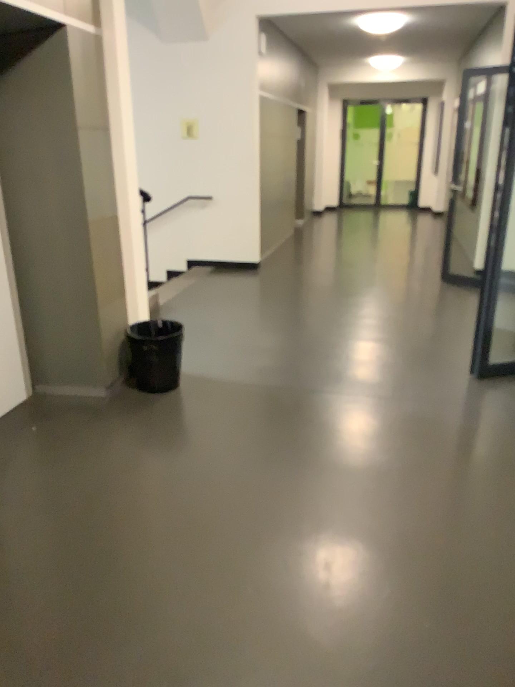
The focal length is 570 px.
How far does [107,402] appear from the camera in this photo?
3.50 metres

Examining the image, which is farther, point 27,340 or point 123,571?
point 27,340

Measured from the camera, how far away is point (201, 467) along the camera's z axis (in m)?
2.80

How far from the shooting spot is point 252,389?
3674mm

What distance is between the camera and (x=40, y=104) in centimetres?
301

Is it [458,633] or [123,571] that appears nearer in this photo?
[458,633]

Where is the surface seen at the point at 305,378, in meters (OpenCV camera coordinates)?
(0.33, 0.29, 3.82)

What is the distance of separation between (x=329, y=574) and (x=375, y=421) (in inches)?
50.3

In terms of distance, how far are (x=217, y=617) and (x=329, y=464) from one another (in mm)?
1082

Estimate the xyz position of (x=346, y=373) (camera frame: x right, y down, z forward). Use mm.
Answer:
(614, 254, 3883)

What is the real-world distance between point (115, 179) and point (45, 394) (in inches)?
55.1

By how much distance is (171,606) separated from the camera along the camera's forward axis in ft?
6.37

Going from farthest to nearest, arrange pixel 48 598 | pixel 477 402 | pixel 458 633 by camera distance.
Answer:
pixel 477 402
pixel 48 598
pixel 458 633

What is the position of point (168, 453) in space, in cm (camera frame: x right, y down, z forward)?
(-45, 61, 292)

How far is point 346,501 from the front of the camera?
2508mm

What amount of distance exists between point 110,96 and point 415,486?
8.73 ft

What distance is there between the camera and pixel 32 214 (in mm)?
3221

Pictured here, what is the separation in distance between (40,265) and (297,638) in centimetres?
247

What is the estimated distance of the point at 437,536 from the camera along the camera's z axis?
2.28 meters

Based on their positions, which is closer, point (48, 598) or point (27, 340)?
point (48, 598)

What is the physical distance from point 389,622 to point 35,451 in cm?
195

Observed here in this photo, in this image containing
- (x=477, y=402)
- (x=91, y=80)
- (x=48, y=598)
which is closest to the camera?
(x=48, y=598)

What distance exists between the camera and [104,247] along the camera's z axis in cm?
342
